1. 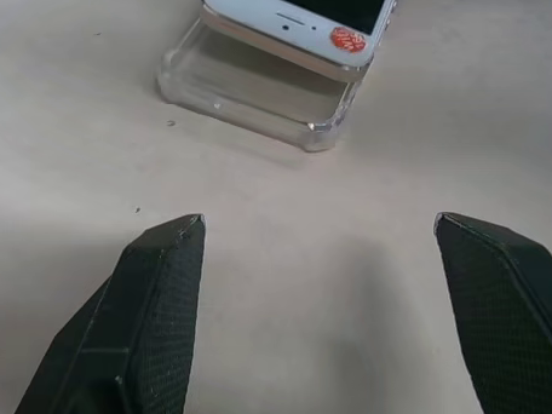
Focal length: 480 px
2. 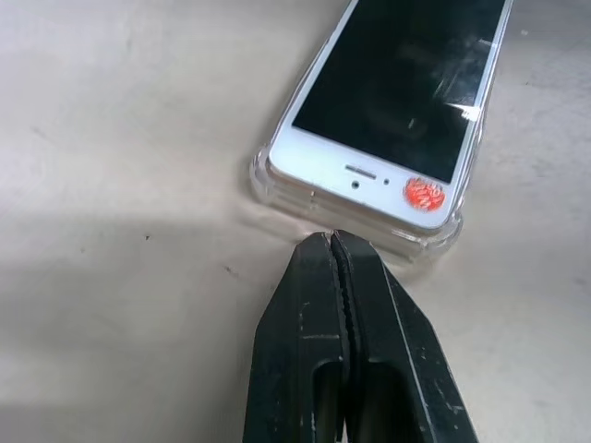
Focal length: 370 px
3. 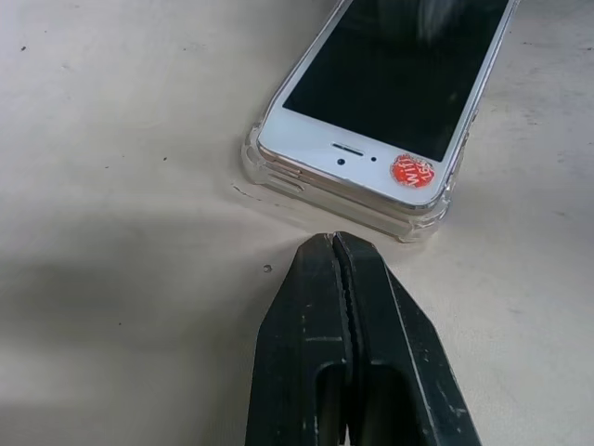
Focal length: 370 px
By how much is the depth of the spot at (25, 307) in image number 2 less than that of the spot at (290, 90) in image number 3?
2.3 centimeters

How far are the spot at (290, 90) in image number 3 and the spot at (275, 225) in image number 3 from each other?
4.3 centimeters

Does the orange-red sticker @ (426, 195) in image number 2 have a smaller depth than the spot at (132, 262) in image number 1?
no

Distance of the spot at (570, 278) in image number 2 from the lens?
10.3 centimeters

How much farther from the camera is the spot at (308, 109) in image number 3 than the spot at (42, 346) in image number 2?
2.4 centimeters

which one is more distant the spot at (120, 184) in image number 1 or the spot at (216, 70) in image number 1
the spot at (216, 70) in image number 1

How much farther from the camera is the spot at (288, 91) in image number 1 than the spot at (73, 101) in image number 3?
3.2 centimeters

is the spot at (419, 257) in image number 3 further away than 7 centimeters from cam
yes

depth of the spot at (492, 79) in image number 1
16.4 centimeters

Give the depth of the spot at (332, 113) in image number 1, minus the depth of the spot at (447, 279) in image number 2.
5.0 centimeters

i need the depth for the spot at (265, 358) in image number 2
5.9 centimeters

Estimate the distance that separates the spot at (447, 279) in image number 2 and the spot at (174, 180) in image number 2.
8.5 centimeters

